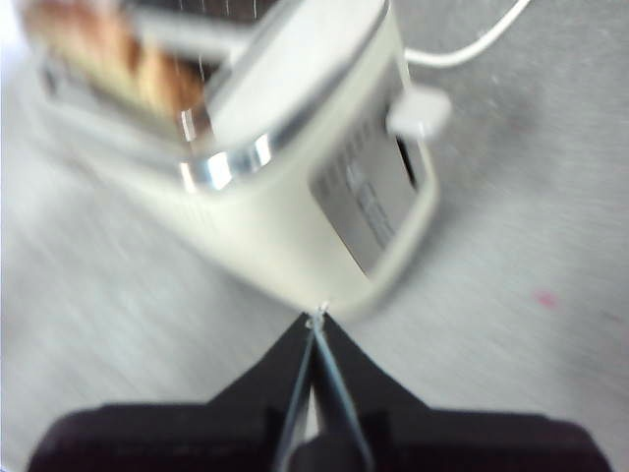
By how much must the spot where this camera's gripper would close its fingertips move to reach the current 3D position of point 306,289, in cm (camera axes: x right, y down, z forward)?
(-1.0, 0.8, 14.2)

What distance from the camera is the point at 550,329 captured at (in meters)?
0.281

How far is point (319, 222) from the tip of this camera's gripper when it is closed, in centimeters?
10.2

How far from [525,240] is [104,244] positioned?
415 millimetres

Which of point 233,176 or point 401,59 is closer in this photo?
point 233,176

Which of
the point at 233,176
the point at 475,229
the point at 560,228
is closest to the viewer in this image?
the point at 233,176

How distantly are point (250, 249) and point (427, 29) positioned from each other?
1.146 ft

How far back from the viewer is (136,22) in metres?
0.278

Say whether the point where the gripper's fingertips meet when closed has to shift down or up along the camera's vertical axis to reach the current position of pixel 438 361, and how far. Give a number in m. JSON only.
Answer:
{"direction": "down", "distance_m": 0.059}

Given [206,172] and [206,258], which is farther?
[206,258]

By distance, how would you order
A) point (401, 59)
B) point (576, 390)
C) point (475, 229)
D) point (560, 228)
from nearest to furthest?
1. point (401, 59)
2. point (576, 390)
3. point (560, 228)
4. point (475, 229)

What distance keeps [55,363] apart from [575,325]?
1.455 feet

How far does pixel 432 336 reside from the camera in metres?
0.306

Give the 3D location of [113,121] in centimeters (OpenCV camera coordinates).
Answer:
(-10.9, -5.9, 23.3)

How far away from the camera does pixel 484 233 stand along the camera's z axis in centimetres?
32.9

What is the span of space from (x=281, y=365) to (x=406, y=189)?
209mm

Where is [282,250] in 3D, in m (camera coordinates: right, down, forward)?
(-0.021, 0.008, 0.236)

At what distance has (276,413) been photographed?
69 millimetres

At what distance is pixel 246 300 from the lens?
37.8 cm

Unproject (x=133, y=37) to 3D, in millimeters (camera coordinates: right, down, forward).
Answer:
(-86, -89, 202)

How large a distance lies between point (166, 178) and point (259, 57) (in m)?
0.074

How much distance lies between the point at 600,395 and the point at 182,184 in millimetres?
257

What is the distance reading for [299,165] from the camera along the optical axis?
0.664ft

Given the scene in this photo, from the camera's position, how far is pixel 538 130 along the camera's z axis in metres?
0.356

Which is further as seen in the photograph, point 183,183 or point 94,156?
point 94,156

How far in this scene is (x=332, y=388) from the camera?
0.313 feet

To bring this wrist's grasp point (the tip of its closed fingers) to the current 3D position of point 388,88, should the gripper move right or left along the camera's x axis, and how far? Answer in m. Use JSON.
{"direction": "right", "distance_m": 0.035}
